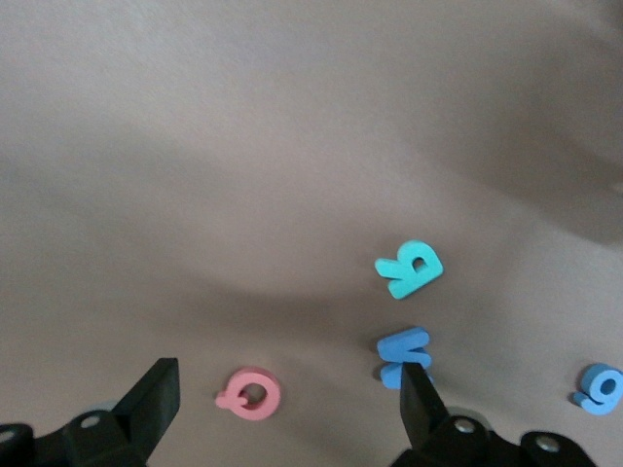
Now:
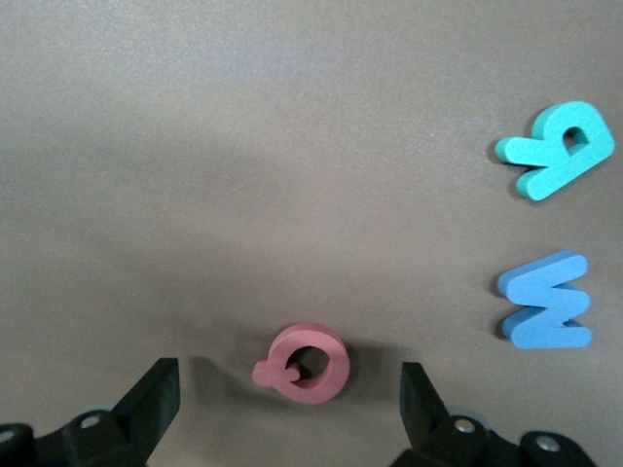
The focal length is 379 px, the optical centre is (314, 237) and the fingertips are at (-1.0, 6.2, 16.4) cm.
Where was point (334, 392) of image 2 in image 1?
[270, 412]
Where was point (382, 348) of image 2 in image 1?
[301, 385]
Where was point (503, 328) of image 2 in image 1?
[379, 374]
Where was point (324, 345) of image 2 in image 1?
[263, 382]
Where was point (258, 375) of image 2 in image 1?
[219, 400]
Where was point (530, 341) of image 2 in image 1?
[395, 383]
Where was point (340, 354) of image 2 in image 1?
[274, 388]
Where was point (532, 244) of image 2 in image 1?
[395, 323]
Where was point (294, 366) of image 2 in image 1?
[243, 395]
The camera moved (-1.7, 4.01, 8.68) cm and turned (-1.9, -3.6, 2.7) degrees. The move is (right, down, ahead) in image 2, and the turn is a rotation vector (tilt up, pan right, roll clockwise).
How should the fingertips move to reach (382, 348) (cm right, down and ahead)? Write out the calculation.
Same point in image 1: (301, 385)
Lens distortion: small
Corrected for the turn = (301, 385) rotated by (1.9, 3.6, -2.7) degrees = (331, 371)
Shift in x = 331 - 382 = -51 px
Pixels from centre = 331 - 314 = 17 px
Depth = (focal length · move right - pixels from centre · move ahead) / shift = (379 · (-1.7) - 17 · 8.68) / (-51) = (-644.3 - 147.56) / (-51) = -791.86 / (-51) = 15.5 cm
Right of the camera = (x - centre x) · depth / focal length = (382 - 314) · 15.5 / 379 = 2.8 cm
Down from the camera = (y - centre y) · depth / focal length = (348 - 237) · 15.5 / 379 = 4.5 cm
From the fingertips = (right, down, depth) - fingertips = (2.8, 4.5, 15.5) - (-1.0, 6.2, 16.4) = (3.8, -1.7, -0.9) cm
Between the fingers? maybe
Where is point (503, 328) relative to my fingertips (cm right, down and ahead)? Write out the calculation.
Same point in image 1: (379, 374)
Lens distortion: small
Corrected for the turn = (379, 374) rotated by (1.9, 3.6, -2.7) degrees = (409, 358)
Shift in x = 409 - 503 = -94 px
Pixels from centre = 409 - 314 = 95 px
Depth = (focal length · move right - pixels from centre · move ahead) / shift = (379 · (-1.7) - 95 · 8.68) / (-94) = (-644.3 - 824.6) / (-94) = -1468.9 / (-94) = 15.6 cm
Right of the camera = (x - centre x) · depth / focal length = (503 - 314) · 15.6 / 379 = 7.8 cm
Down from the camera = (y - centre y) · depth / focal length = (328 - 237) · 15.6 / 379 = 3.7 cm
From the fingertips = (right, down, depth) - fingertips = (7.8, 3.7, 15.6) - (-1.0, 6.2, 16.4) = (8.8, -2.5, -0.8) cm
Between the fingers? no
